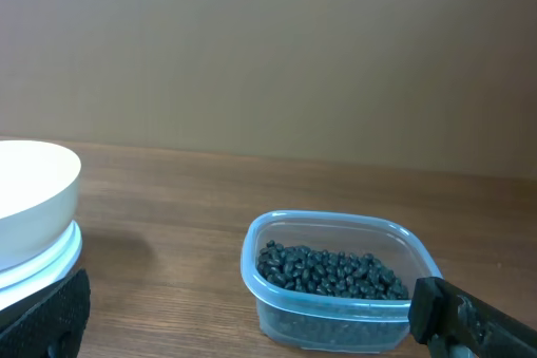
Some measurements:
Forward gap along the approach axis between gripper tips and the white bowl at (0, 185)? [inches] 9.8 inches.
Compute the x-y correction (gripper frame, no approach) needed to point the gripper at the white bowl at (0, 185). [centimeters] 27.7 centimeters to the left / 9.8 centimeters down.
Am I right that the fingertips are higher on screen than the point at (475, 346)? Yes.
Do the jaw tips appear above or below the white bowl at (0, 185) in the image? Below.
